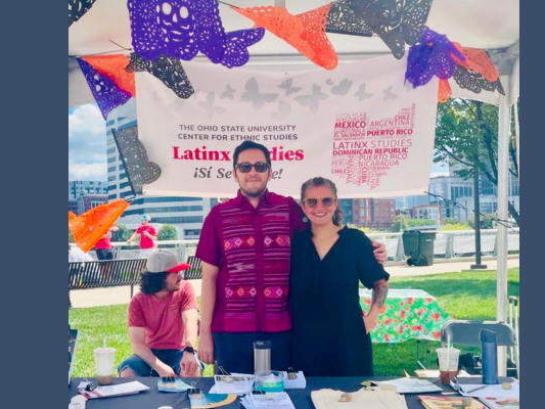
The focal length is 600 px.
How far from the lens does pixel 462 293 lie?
6582mm

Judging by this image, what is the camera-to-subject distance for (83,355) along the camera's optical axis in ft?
15.1

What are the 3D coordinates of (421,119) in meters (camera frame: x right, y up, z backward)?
(0.80, 0.46, -3.20)

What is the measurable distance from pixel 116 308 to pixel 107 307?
158mm

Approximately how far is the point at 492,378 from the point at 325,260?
3.18 ft

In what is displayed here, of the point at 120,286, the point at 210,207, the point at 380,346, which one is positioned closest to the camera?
the point at 210,207

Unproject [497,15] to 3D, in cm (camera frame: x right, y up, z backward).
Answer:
(111, 93, -293)

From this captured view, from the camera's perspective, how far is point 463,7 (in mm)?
2919

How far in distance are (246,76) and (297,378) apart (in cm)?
166

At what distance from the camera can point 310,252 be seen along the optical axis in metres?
2.98

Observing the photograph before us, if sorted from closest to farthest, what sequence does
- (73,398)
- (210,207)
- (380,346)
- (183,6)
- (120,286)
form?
(73,398) → (183,6) → (210,207) → (120,286) → (380,346)

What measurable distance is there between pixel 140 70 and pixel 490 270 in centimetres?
418

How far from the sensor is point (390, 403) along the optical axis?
79.2 inches

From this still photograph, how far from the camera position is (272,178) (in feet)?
10.4

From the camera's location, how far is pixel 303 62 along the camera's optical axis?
3272mm

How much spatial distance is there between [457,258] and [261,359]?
3.44 m

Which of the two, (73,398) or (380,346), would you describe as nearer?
(73,398)

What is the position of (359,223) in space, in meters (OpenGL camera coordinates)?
(0.46, -0.10, -3.17)

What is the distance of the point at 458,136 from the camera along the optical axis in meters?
4.28

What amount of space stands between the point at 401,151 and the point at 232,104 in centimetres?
95

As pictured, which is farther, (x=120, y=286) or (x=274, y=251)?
(x=120, y=286)

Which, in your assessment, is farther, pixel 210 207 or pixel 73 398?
pixel 210 207

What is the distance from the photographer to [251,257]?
9.69 feet
